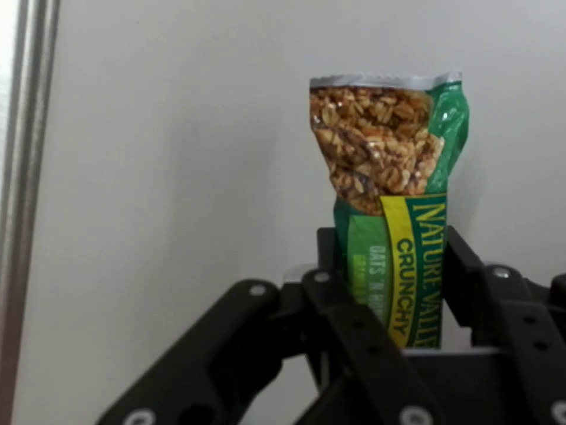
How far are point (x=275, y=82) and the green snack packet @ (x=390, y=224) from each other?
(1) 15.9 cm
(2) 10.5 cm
2
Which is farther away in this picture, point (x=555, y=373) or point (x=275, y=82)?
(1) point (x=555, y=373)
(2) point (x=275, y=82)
2
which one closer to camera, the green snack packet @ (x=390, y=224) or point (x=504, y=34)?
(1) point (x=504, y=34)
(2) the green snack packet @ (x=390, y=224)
2
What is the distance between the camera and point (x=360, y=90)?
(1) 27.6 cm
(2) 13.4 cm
2
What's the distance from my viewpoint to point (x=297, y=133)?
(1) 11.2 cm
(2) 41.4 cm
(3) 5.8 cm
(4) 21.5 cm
4
